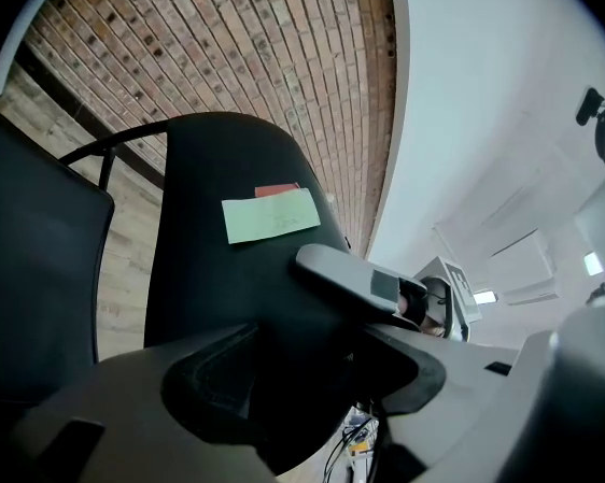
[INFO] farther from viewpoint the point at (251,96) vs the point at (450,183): The point at (450,183)
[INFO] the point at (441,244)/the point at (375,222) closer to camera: The point at (375,222)
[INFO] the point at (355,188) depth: 4.3 ft
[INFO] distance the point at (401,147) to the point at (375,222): 3.5 ft
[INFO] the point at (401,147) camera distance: 2.8 ft
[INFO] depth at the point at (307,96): 2.0 ft
